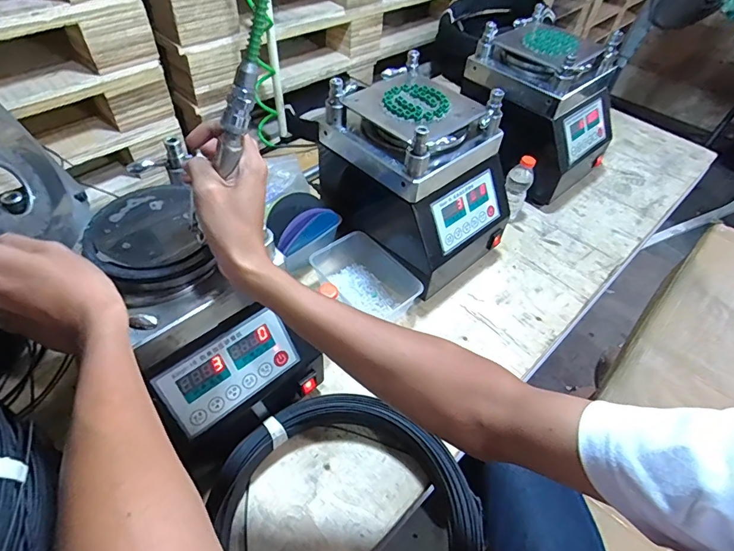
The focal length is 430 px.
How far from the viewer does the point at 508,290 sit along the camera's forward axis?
0.806 m

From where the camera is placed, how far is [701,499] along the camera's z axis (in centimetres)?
23.4

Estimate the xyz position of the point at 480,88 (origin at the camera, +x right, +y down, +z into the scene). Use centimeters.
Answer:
(24.5, -40.3, 93.1)

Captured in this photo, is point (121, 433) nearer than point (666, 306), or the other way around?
point (121, 433)

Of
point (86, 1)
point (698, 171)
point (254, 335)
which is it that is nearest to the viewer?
point (254, 335)

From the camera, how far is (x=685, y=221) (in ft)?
7.371

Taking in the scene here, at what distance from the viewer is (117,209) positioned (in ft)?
1.612

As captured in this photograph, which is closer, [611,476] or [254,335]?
[611,476]

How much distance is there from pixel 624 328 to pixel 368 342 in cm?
172.6

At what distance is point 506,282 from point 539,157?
283 millimetres

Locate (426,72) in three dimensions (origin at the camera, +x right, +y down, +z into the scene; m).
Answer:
(0.202, -0.687, 1.459)

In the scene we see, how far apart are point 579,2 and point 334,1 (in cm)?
154.1

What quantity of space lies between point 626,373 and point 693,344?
7.80 inches

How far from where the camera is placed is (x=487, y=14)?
129.8cm

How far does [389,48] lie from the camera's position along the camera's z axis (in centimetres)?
124.6

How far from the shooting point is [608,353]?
1241 mm

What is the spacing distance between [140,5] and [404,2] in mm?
717

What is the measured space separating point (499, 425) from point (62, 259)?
0.371m

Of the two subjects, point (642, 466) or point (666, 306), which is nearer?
point (642, 466)

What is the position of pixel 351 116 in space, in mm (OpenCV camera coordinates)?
(-25, -263, 712)

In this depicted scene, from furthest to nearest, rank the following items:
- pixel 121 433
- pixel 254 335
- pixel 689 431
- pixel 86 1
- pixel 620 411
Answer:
pixel 86 1 > pixel 254 335 > pixel 620 411 > pixel 689 431 > pixel 121 433

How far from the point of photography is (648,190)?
1.031 metres
